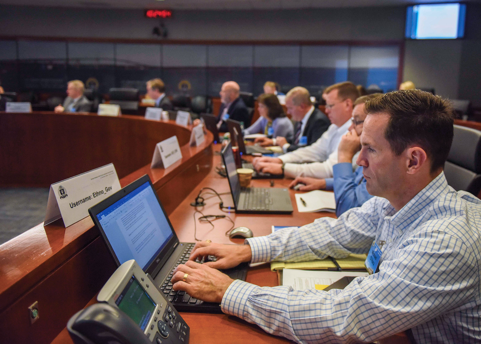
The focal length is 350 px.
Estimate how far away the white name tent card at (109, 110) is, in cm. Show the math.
Edges: (97, 110), (121, 111)
Real span ≈ 29.9 cm
Span in the image = √((121 − 97)² + (111 − 110)²) = 24 px
Depth = focal length × real span / span in the image = 350 × 29.9 / 24 = 436.0 cm
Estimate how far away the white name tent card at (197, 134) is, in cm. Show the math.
Edges: (198, 124), (198, 146)
Real span ≈ 15.0 cm
Span in the image = 146 − 124 = 22 px
Depth = focal length × real span / span in the image = 350 × 15.0 / 22 = 238.6 cm
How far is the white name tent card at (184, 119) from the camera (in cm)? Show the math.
Edges: (183, 111), (183, 125)
Real span ≈ 15.7 cm
Span in the image = 125 − 111 = 14 px
Depth = focal length × real span / span in the image = 350 × 15.7 / 14 = 392.5 cm
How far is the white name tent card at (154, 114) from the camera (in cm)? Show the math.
Edges: (145, 112), (161, 114)
Real span ≈ 18.7 cm
Span in the image = √((161 − 145)² + (114 − 112)²) = 16 px
Depth = focal length × real span / span in the image = 350 × 18.7 / 16 = 409.1 cm
